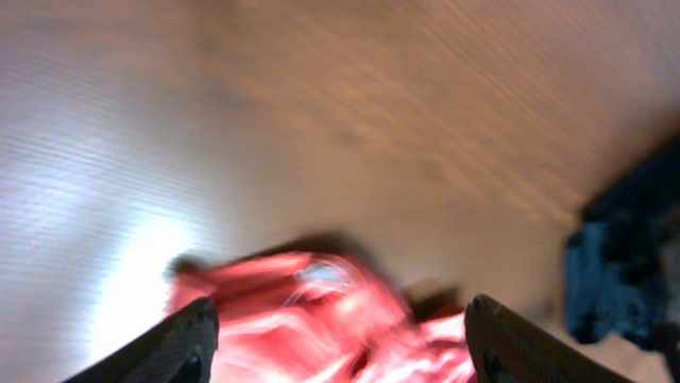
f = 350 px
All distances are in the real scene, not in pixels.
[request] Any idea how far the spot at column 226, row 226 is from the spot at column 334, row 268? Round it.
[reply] 3 inches
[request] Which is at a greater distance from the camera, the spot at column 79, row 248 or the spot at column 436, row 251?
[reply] the spot at column 436, row 251
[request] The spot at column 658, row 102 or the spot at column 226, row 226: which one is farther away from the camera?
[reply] the spot at column 658, row 102
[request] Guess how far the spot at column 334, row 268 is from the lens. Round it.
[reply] 10 inches
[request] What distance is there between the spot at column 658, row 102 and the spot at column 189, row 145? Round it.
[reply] 19 inches
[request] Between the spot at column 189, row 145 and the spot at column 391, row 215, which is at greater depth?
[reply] the spot at column 391, row 215
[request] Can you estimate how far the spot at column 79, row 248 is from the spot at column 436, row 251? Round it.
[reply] 11 inches
